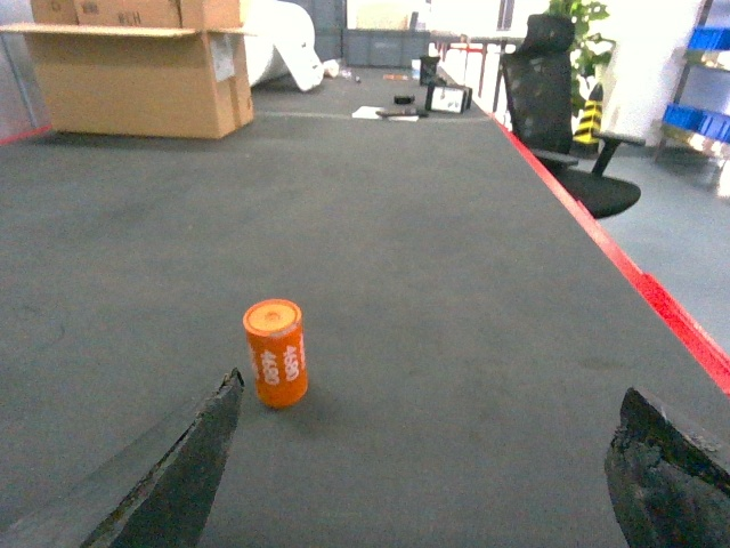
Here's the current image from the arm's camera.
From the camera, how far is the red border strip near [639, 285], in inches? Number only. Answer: 23.0
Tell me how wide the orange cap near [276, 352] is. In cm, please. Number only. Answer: 4.2
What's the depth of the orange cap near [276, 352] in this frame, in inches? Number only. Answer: 13.9
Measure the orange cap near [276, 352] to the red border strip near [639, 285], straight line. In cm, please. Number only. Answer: 47.7
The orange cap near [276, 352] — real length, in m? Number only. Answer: 0.092
